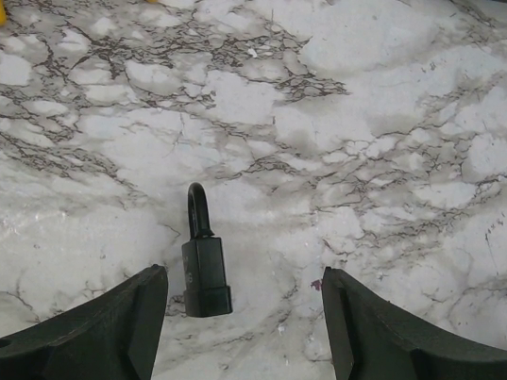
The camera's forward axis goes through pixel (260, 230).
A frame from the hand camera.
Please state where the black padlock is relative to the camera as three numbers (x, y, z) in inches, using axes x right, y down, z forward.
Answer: (-1.3, 1.7, 9.4)
